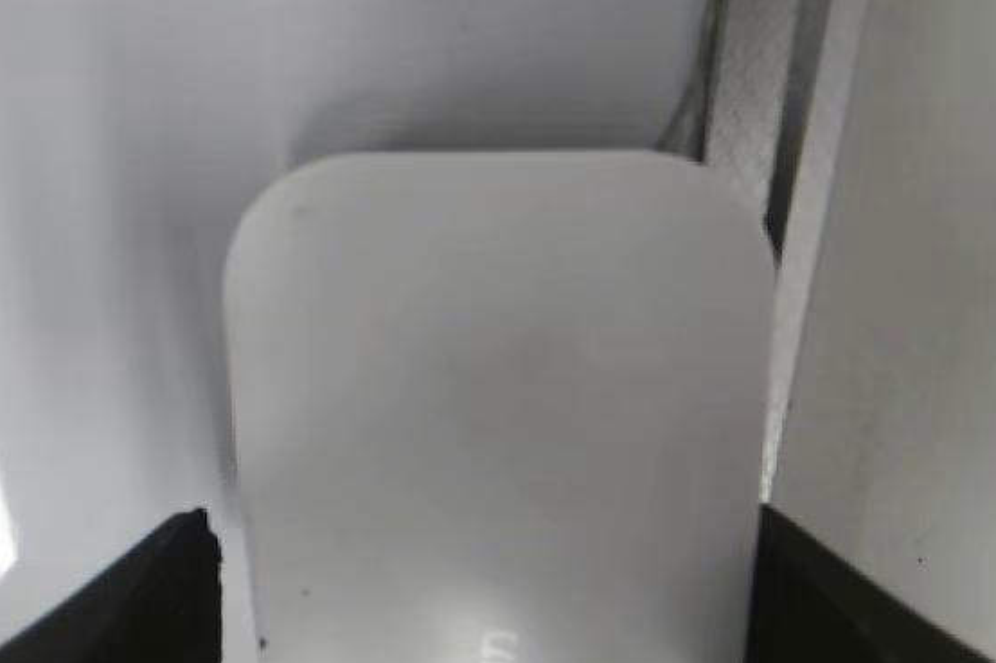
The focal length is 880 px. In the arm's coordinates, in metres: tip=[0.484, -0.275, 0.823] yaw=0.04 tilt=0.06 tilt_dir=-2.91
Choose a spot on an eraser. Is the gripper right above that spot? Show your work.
Eraser: pixel (489, 468)
Spot straight below the gripper: (466, 565)
Error right in the image ≈ 0.004 m
Error up in the image ≈ 0.022 m
Image right, in the arm's axes = (cos(yaw), sin(yaw)) = (cos(0.04), sin(0.04)) = (0.999, 0.040)
Image up, in the arm's axes = (-sin(yaw), cos(yaw)) = (-0.040, 0.999)
Move = error right × image right + error up × image up = 0.004 × (0.999, 0.040) + 0.022 × (-0.040, 0.999) = (0.003, 0.022) m
Goal = tip + move = (0.484, -0.275) + (0.003, 0.022) = (0.487, -0.253) m
Distance to move = √(0.003² + 0.022²) = 0.022 m
Lined up (within 0.02 m)? 0.022 ≥ 0.02, so no
